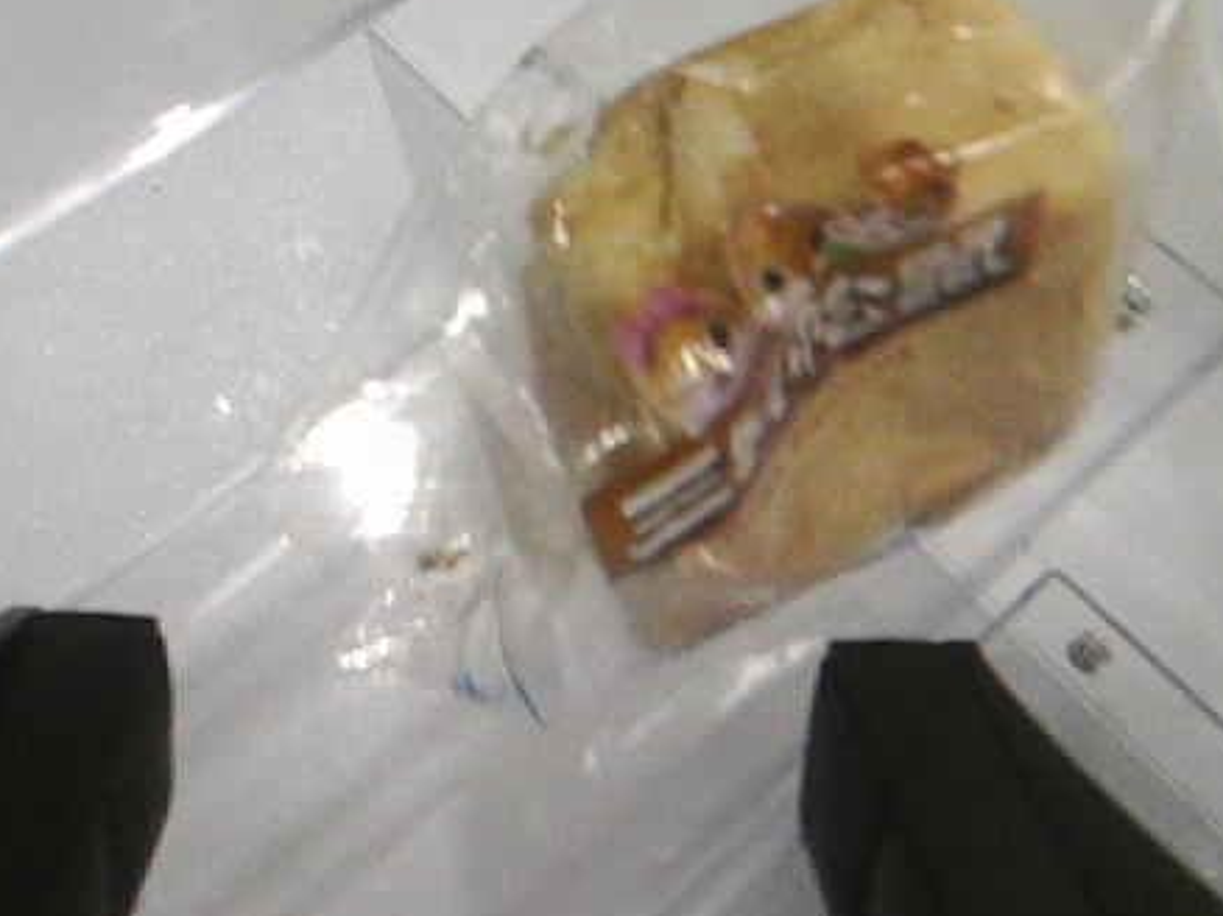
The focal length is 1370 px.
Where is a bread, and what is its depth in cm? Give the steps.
Position in the image: (822, 269)
Edges: (551, 415), (1112, 144)
Apparent span = √((1112 - 551)² + (415 - 144)²) = 623 px
Actual span ≈ 7.1 cm
Depth = focal length · actual span / apparent span = 1370 · 7.1 / 623 = 15.6 cm
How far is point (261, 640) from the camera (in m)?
0.312
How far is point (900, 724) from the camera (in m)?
0.098
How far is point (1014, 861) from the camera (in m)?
0.083
